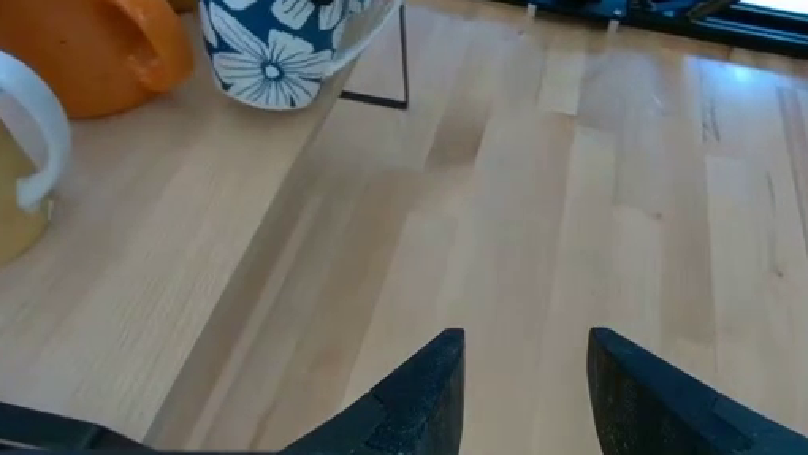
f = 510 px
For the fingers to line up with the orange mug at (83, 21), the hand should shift 22 centimeters left.
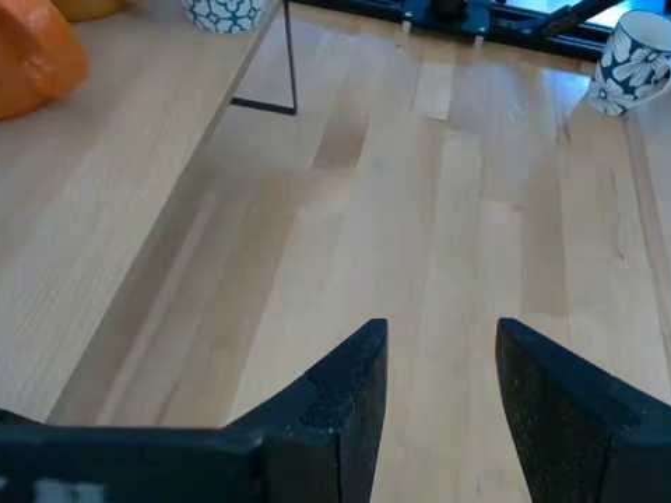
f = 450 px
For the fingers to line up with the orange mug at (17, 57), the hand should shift 24 centimeters left.
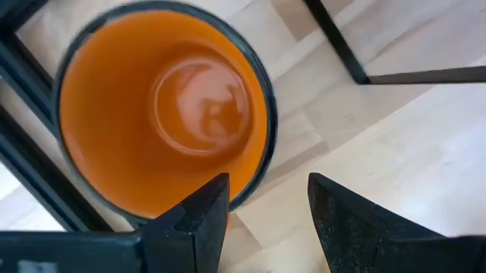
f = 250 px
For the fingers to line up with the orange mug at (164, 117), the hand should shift 8 centimeters left.
